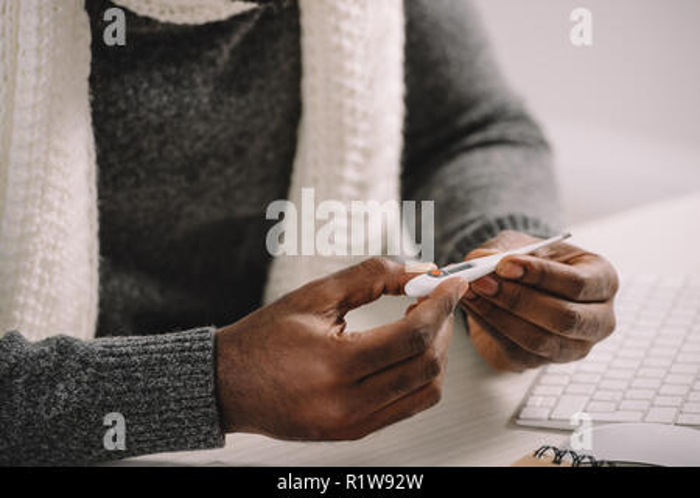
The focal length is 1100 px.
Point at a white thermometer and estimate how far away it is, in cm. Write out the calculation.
Location: (470, 268)
Opposite edges: (405, 290), (570, 235)
Apparent size = sqrt((570 - 405)^2 + (290 - 235)^2) = 174 px
Actual size: about 11.0 cm
Distance = focal length * actual size / apparent size = 1100 * 11.0 / 174 = 69.5 cm
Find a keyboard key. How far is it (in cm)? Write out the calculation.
Location: (618, 416)
Opposite edges: (591, 417), (643, 416)
Apparent size = sqrt((643 - 591)^2 + (417 - 416)^2) = 52 px
Actual size: about 3.4 cm
Distance = focal length * actual size / apparent size = 1100 * 3.4 / 52 = 71.9 cm
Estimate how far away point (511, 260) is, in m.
0.73
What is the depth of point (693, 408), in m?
0.74
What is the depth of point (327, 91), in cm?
92.7
